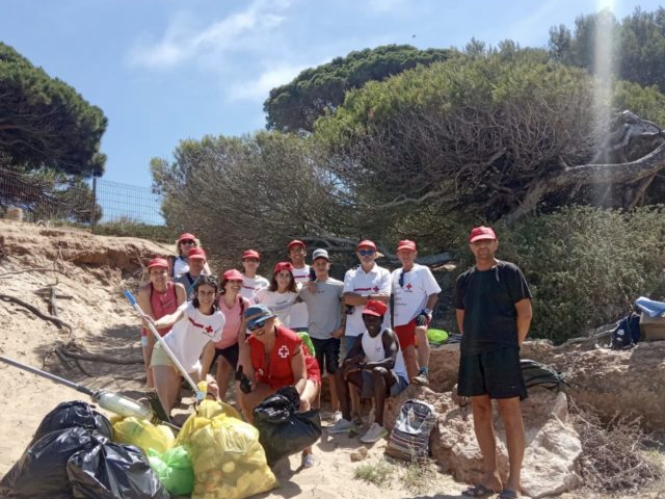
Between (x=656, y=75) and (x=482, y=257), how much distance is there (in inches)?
644

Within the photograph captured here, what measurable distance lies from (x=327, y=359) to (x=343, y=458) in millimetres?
1240

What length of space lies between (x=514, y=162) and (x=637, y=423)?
18.9ft

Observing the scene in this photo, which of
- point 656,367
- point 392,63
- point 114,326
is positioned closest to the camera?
point 656,367

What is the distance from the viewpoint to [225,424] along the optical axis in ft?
12.6

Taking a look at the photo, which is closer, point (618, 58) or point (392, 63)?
point (618, 58)

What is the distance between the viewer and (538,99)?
375 inches

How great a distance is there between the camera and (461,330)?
4207 millimetres

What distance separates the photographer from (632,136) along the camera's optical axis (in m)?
10.2

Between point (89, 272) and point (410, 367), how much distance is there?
6.64m

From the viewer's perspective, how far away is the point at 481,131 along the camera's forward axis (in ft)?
32.5

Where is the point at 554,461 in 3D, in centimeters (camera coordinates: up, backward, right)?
(-145, -427, 152)

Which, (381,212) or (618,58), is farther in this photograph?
(618,58)

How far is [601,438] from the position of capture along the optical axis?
4645 mm

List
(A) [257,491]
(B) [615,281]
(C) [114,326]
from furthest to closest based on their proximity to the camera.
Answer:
(C) [114,326], (B) [615,281], (A) [257,491]

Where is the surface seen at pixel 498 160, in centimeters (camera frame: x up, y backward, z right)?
(146, -1040, 273)

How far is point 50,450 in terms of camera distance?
3.60 m

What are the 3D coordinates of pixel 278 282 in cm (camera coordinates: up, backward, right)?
(-29, -568, -48)

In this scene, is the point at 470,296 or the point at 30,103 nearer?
the point at 470,296

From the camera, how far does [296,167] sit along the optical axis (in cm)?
1035

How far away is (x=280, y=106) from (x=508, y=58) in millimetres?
15301

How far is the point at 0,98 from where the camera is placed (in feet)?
61.3

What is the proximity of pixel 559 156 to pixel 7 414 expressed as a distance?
824 cm
